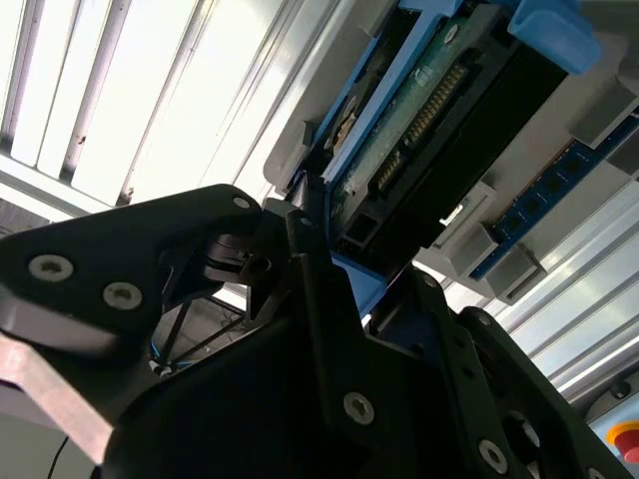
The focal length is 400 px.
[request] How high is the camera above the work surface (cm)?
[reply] 24.9 cm
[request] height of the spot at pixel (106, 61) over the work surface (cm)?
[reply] 0.0 cm
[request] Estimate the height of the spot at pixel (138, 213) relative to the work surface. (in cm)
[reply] 17.3 cm
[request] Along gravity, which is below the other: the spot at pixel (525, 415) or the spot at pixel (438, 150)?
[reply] the spot at pixel (438, 150)
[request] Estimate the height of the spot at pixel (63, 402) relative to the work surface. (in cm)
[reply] 21.2 cm
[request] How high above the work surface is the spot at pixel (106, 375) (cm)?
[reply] 20.8 cm
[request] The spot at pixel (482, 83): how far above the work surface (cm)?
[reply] 14.8 cm
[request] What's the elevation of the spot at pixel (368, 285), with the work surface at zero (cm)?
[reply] 15.6 cm
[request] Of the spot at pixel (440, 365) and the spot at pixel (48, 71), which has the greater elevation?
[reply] the spot at pixel (440, 365)
